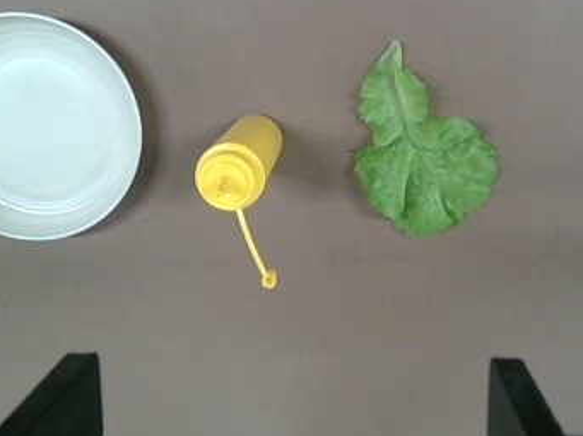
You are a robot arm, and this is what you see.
For alignment with the yellow squeeze bottle at pixel (235, 164), how much vertical motion in the tool frame does the gripper need, in cm?
up: 0.7

Would the gripper still be short of the green lettuce leaf at pixel (426, 168) after advancing 90 cm in the direction it points? (yes/no)
No

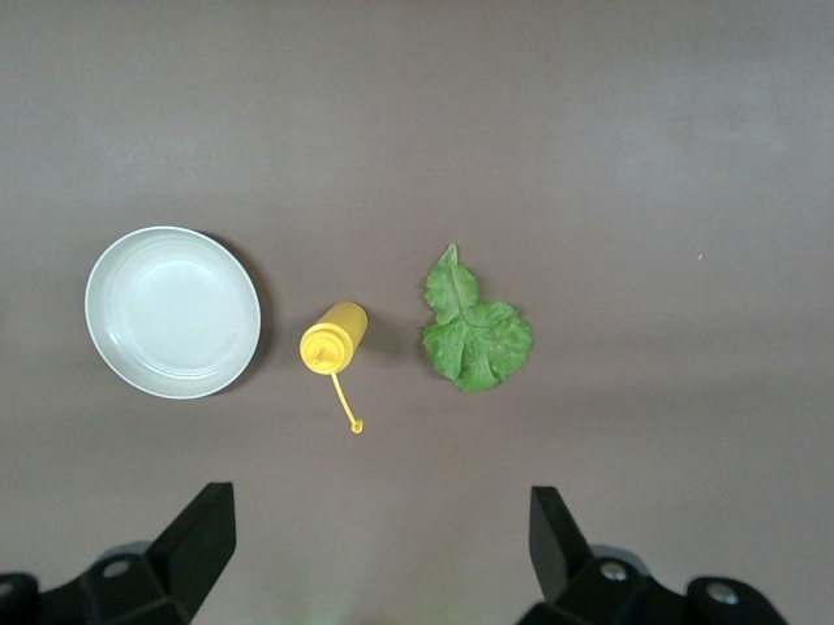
For alignment with the yellow squeeze bottle at pixel (331, 339), how much vertical motion in the tool frame does the gripper need, in cm?
up: 0.7

Would the gripper still be short of the green lettuce leaf at pixel (478, 341) after advancing 20 cm in the direction it points? (yes/no)
Yes

